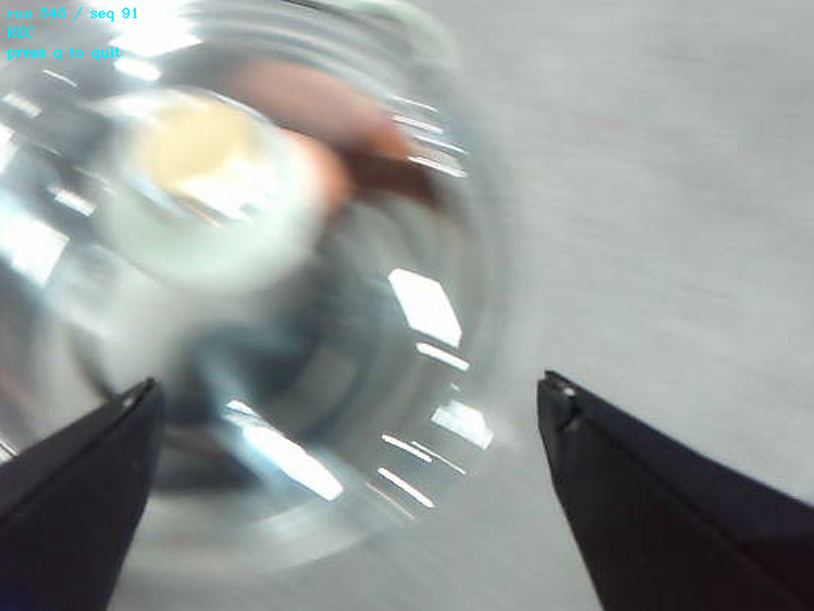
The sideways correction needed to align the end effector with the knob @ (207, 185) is 4.6cm left.
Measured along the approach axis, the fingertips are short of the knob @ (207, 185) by 10.1cm.
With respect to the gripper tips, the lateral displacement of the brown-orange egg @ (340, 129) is 0.5cm left.
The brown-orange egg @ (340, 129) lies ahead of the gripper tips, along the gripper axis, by 23.0cm.
